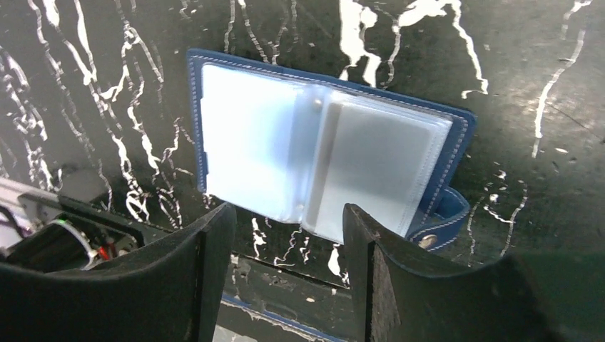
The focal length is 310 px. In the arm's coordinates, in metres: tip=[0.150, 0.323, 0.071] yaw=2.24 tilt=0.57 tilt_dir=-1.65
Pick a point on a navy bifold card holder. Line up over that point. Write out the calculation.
Navy bifold card holder: at (316, 142)
Spot straight below the gripper: (318, 174)
Gap right in the image ~ -0.002 m
Gap up in the image ~ 0.020 m
Image right, in the arm's axes = (cos(yaw), sin(yaw)) = (cos(2.24), sin(2.24)) = (-0.620, 0.784)
Image up, in the arm's axes = (-sin(yaw), cos(yaw)) = (-0.784, -0.620)
Move = gap right * image right + gap up * image up = -0.002 * (-0.620, 0.784) + 0.020 * (-0.784, -0.620) = (-0.014, -0.014) m
New position = tip + move = (0.150, 0.323) + (-0.014, -0.014) = (0.136, 0.309) m
Distance to move = sqrt((-0.014)**2 + (-0.014)**2) = 0.01980 m
Already lined up (within 0.02 m)? 0.01980 < 0.02, so yes
